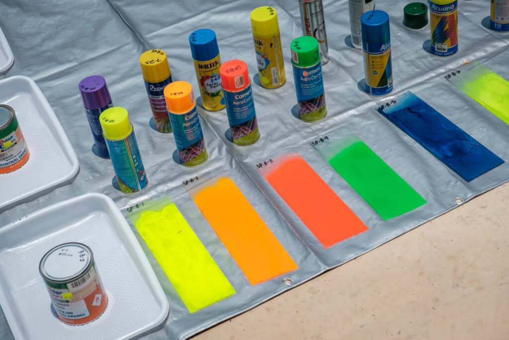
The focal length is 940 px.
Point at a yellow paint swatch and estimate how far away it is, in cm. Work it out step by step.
Location: (184, 258)
Endpoints: (149, 211), (215, 301)
Apparent size = sqrt((215 - 149)^2 + (301 - 211)^2) = 112 px
Physical size ≈ 22.1 cm
Distance from the camera = focal length * physical size / apparent size = 940 * 22.1 / 112 = 185.5 cm
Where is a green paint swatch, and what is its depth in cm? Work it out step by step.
Location: (368, 174)
Endpoints: (321, 139), (410, 210)
Apparent size = sqrt((410 - 321)^2 + (210 - 139)^2) = 114 px
Physical size ≈ 23.6 cm
Distance from the camera = focal length * physical size / apparent size = 940 * 23.6 / 114 = 194.6 cm
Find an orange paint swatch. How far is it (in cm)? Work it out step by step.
Location: (242, 231)
Endpoints: (207, 186), (278, 275)
Apparent size = sqrt((278 - 207)^2 + (275 - 186)^2) = 114 px
Physical size ≈ 22.8 cm
Distance from the camera = focal length * physical size / apparent size = 940 * 22.8 / 114 = 188.0 cm
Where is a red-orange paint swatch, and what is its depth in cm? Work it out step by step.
Location: (312, 199)
Endpoints: (273, 161), (349, 236)
Apparent size = sqrt((349 - 273)^2 + (236 - 161)^2) = 107 px
Physical size ≈ 21.9 cm
Distance from the camera = focal length * physical size / apparent size = 940 * 21.9 / 107 = 192.4 cm
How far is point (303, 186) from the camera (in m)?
1.946
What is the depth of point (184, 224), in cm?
190.8
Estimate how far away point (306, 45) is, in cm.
195.4
